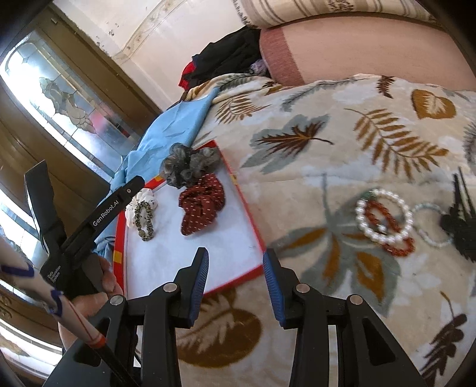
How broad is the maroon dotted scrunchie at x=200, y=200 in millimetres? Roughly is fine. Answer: Roughly 68 mm.
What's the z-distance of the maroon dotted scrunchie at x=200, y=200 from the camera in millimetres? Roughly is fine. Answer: Roughly 237 mm.
